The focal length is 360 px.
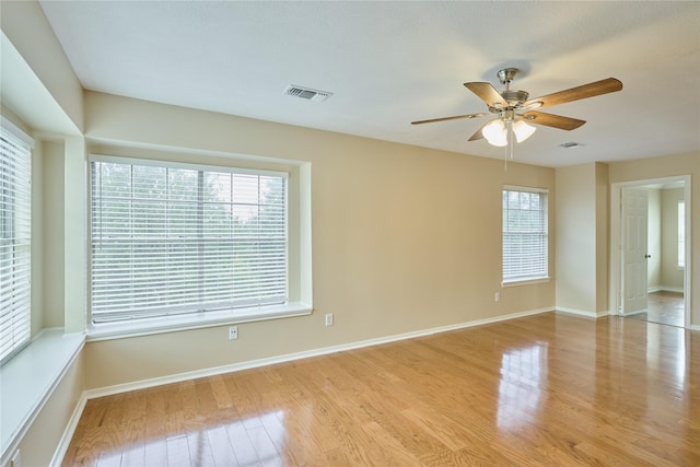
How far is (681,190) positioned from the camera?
7684mm

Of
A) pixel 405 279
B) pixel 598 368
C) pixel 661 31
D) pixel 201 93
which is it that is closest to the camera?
pixel 661 31

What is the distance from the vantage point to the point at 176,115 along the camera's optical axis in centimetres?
320

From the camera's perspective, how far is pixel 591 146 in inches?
179

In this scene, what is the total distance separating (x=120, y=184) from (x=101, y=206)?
243 mm

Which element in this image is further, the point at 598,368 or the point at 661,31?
the point at 598,368

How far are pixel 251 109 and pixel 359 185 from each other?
1452 millimetres

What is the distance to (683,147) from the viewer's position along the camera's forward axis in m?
4.61

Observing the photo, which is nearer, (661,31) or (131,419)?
(661,31)

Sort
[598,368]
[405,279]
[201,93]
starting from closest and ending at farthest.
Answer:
[201,93]
[598,368]
[405,279]

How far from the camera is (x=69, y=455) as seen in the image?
2145mm

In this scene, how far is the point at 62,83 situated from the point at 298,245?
7.92 ft

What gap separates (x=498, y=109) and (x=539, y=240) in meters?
4.28

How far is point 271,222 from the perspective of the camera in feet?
12.8

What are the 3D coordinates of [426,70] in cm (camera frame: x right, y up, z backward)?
(52, 112, -249)

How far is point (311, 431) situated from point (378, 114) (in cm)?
268

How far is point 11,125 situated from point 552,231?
6.75 metres

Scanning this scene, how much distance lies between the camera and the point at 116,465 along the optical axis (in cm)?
208

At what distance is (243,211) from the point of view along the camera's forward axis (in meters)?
3.72

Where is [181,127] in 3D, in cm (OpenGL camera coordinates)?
(-150, 94, -322)

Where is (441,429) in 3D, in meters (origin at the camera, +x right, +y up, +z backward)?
(0.62, -1.32, -2.45)

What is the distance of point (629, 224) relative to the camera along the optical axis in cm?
580
